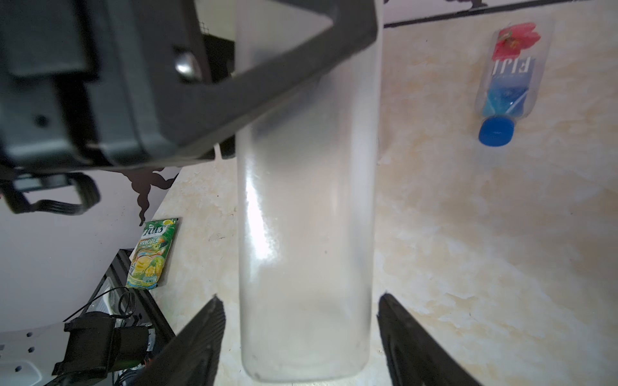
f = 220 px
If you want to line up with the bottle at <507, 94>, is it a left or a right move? Right
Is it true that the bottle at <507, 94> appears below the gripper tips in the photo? No
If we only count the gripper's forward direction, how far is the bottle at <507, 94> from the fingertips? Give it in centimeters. 20 centimeters
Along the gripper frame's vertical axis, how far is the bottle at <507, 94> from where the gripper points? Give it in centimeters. Up: 6 centimeters
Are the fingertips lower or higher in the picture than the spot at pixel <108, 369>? Higher
